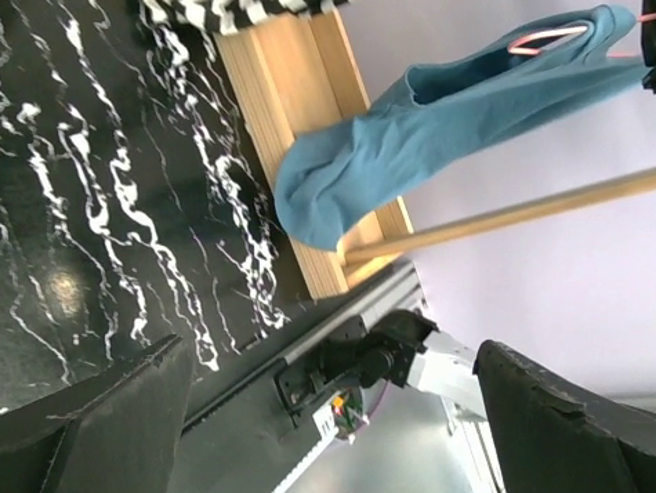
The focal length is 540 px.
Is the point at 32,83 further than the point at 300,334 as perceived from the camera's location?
No

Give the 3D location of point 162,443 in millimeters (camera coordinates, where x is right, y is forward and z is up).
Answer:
(-37, 119, -44)

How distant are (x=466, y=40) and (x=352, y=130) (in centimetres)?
30.9

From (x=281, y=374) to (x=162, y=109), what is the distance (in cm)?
32.7

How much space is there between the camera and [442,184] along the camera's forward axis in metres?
0.896

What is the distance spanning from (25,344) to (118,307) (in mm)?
87

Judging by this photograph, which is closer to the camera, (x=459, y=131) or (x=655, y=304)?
(x=459, y=131)

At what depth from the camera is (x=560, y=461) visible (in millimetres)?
91

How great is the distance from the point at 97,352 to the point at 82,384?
40.9 cm

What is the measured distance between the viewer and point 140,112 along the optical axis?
569 millimetres

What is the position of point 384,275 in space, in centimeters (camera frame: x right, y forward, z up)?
(9.5, 89.5, -4.9)

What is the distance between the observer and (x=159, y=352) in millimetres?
122

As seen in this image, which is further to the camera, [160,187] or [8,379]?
[160,187]

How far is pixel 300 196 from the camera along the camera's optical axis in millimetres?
661

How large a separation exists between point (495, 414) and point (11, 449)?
102 millimetres

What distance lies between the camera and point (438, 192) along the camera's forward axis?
2.965 feet

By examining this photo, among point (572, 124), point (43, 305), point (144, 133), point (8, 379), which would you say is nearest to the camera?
point (8, 379)

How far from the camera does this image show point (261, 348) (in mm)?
632

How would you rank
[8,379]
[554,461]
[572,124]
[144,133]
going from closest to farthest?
[554,461]
[8,379]
[144,133]
[572,124]

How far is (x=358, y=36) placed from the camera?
890 mm

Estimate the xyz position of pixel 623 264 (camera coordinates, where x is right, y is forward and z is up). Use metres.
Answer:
(0.444, 0.790, -0.027)

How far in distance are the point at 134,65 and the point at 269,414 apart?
16.08 inches

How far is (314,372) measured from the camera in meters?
0.676
